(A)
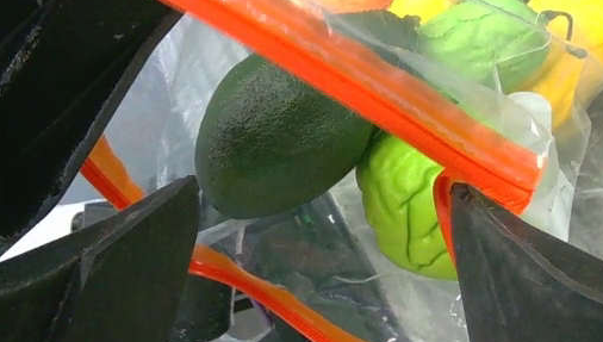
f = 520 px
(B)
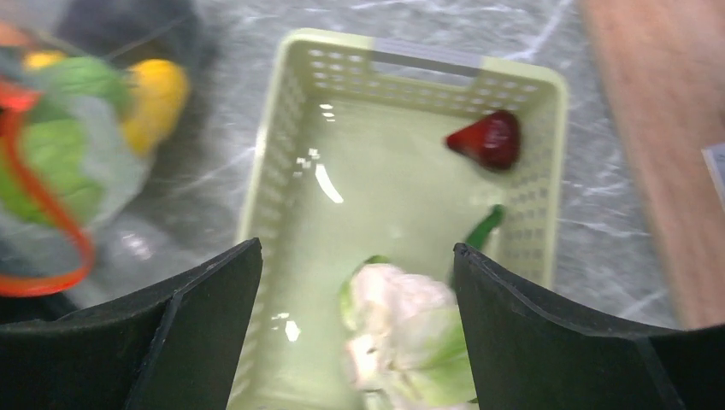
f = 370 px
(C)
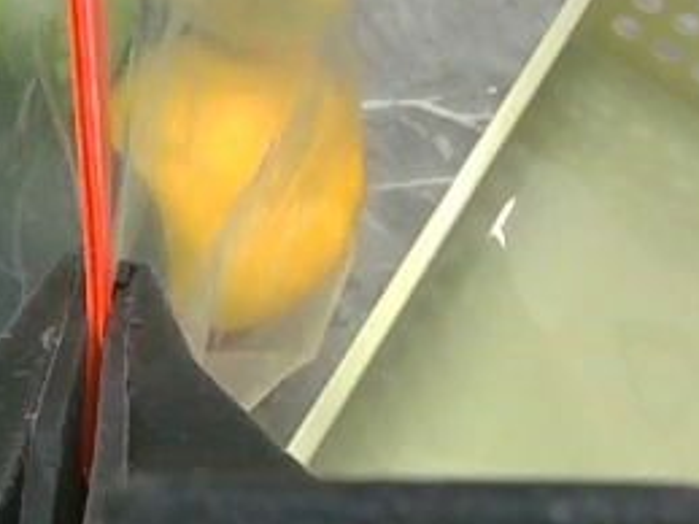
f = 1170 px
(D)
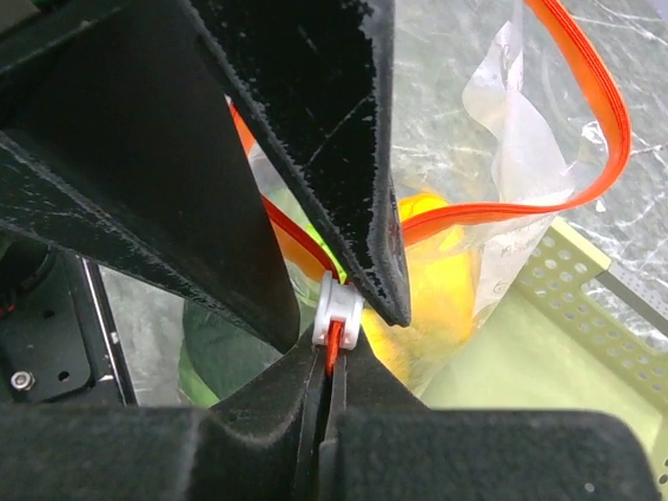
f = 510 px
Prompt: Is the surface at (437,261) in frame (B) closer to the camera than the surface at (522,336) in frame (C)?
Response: yes

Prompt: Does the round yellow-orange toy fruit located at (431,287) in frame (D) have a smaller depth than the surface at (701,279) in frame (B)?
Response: yes

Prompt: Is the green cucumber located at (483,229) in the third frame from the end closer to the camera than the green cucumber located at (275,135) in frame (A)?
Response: no

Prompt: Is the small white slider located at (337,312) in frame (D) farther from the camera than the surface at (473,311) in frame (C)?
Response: no

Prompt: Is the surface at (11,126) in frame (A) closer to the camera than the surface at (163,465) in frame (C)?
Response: no

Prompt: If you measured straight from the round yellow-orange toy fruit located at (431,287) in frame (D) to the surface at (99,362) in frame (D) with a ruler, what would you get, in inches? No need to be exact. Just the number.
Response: 9

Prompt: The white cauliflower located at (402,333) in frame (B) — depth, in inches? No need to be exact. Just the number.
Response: 9

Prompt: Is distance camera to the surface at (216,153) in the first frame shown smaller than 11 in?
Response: yes

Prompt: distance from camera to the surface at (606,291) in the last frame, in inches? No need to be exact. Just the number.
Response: 16

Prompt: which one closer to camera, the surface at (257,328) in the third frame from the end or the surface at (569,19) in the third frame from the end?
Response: surface at (257,328) in the third frame from the end

